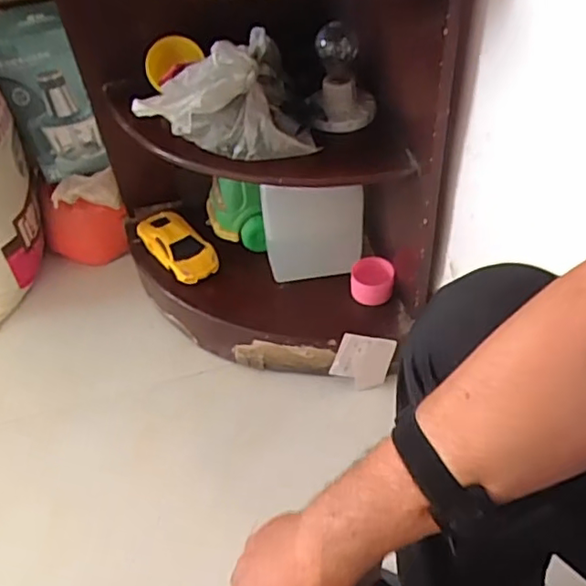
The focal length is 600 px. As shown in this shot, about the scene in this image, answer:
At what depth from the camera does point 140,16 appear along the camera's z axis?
0.862 meters

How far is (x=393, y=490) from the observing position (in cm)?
35.5

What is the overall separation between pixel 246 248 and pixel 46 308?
16.62 inches

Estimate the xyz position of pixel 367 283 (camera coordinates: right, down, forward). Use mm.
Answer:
(118, -15, 953)

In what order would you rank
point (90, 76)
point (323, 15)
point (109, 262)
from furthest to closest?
point (109, 262) → point (90, 76) → point (323, 15)

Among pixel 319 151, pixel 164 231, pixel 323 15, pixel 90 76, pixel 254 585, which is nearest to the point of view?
pixel 254 585

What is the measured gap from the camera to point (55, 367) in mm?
1097

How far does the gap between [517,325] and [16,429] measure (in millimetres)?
960

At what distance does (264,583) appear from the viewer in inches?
16.42

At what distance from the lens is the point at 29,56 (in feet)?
3.276

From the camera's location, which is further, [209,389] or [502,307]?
[209,389]

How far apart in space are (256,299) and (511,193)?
18.06 inches

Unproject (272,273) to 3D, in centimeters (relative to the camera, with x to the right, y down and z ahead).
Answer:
(-3.5, -3.3, 101.6)

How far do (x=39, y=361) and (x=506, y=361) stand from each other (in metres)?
0.974

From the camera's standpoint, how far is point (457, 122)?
2.139 feet

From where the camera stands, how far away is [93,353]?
3.618 ft

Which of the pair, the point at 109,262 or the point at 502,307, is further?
the point at 109,262

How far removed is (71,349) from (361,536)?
0.871 meters

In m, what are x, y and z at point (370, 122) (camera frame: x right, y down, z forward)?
(0.109, -0.241, 0.849)

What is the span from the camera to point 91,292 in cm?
115.2

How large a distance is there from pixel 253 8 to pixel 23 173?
58.0 cm

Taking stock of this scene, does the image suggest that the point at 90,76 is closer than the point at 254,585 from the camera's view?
No

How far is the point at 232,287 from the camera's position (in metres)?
1.012
